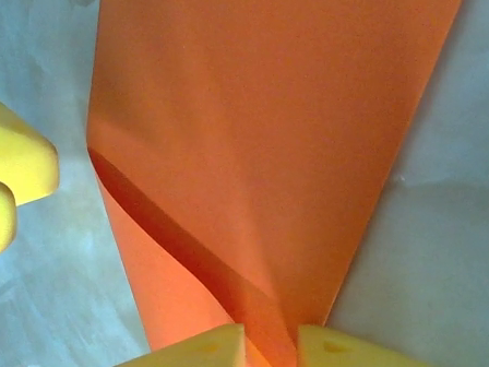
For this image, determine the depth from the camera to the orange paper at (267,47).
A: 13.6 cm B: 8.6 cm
B
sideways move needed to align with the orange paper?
0.1 cm left
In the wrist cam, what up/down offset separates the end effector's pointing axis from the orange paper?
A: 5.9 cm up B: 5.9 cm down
A
